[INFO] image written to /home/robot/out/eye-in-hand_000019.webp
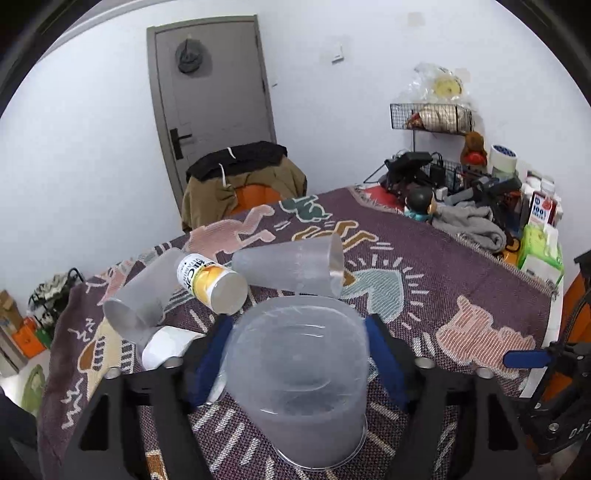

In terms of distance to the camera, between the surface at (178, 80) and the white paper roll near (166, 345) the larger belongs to the surface at (178, 80).
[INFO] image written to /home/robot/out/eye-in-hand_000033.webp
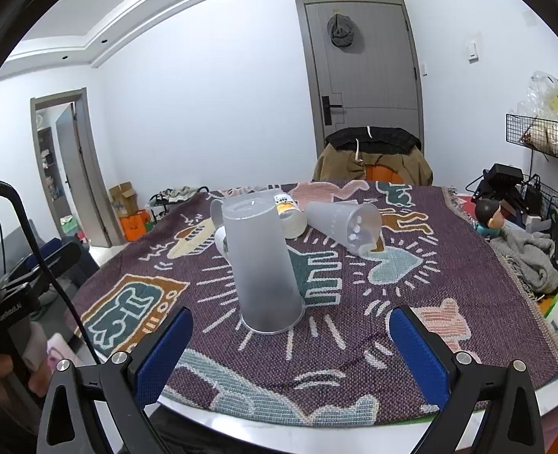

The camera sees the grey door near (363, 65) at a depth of 139.5 cm.
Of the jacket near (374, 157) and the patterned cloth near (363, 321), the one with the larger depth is the jacket.
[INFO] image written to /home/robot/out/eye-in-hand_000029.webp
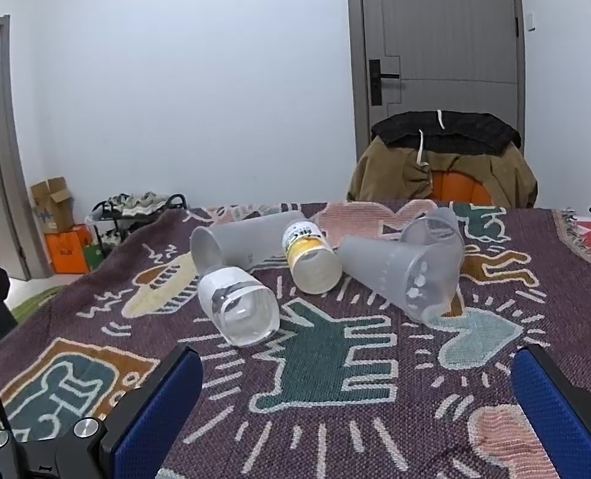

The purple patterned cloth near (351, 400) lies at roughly 29.2 cm from the camera.
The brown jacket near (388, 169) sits 115.3 cm from the camera.
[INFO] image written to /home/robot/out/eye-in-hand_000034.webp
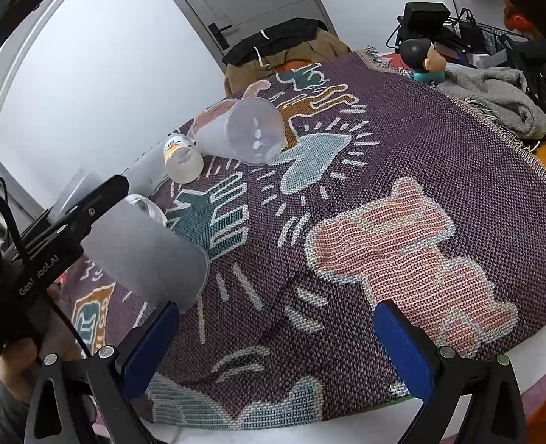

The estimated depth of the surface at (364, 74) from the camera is 36.5 cm.
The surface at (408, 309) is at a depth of 11.7 cm.
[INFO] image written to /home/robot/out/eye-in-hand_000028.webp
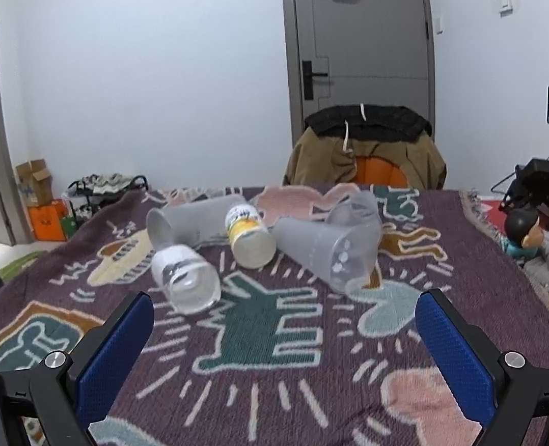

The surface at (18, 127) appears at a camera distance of 200.0 cm.
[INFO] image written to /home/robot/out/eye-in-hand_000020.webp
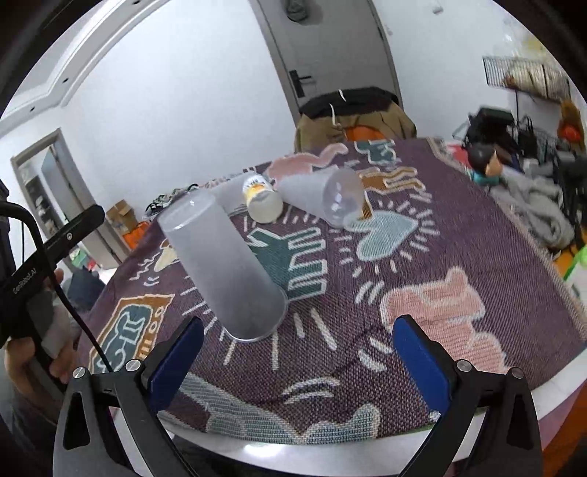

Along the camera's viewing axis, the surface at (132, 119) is 143.5 cm out.
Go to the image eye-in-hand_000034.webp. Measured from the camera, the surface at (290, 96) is 42.9 cm away.
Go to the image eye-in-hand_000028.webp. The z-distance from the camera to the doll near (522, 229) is 34.6 cm.
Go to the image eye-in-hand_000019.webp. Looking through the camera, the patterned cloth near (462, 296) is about 25.0 cm away.
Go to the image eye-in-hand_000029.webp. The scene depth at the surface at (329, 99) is 177.6 cm.
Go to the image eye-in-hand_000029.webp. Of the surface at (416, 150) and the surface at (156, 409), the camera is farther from the surface at (416, 150).
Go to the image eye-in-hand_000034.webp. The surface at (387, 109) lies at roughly 25.6 cm from the camera.
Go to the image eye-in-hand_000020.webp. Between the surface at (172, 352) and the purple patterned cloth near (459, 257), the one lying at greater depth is the purple patterned cloth near (459, 257).
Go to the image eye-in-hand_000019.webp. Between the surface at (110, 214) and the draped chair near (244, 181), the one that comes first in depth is the draped chair near (244, 181).
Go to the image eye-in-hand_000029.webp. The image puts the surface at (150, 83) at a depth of 193.3 cm.
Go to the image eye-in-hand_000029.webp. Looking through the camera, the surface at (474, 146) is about 104.3 cm away.
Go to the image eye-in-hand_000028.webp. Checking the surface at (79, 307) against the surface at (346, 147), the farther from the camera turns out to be the surface at (346, 147).
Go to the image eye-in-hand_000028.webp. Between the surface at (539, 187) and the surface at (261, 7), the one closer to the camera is the surface at (539, 187).
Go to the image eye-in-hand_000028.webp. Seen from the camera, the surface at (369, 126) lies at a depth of 112.0 cm.
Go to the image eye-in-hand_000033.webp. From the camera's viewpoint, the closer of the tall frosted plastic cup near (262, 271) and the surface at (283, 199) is the tall frosted plastic cup near (262, 271).
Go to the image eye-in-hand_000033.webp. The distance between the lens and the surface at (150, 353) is 6.8 cm.
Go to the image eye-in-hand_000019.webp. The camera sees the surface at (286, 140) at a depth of 155.9 cm.
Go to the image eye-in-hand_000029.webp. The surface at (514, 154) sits 96.8 cm from the camera.
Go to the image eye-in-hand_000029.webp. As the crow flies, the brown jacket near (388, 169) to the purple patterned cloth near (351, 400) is 97.0 cm.
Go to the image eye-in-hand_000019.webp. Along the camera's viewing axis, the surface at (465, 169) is 53.3 cm out.
